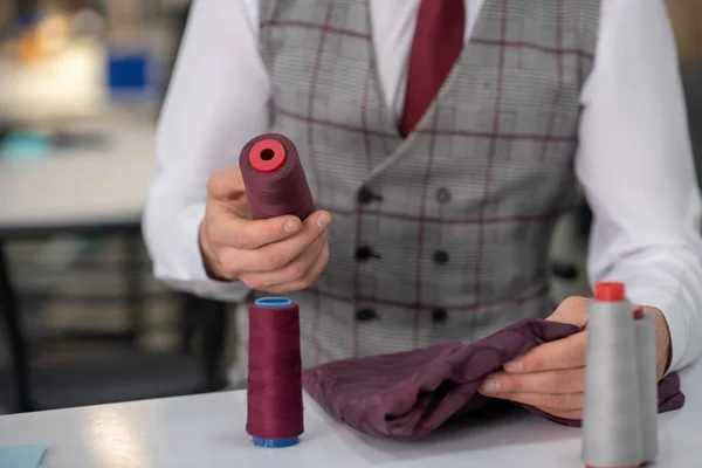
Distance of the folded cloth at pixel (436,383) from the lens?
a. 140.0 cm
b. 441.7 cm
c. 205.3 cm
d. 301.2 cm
a
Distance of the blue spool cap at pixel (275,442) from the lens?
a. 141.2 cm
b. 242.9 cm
a
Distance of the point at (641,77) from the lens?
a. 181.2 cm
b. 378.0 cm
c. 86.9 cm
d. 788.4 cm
a
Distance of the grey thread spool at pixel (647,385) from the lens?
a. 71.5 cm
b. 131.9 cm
b
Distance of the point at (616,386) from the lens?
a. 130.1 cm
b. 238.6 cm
a
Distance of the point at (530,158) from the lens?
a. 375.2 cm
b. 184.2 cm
b
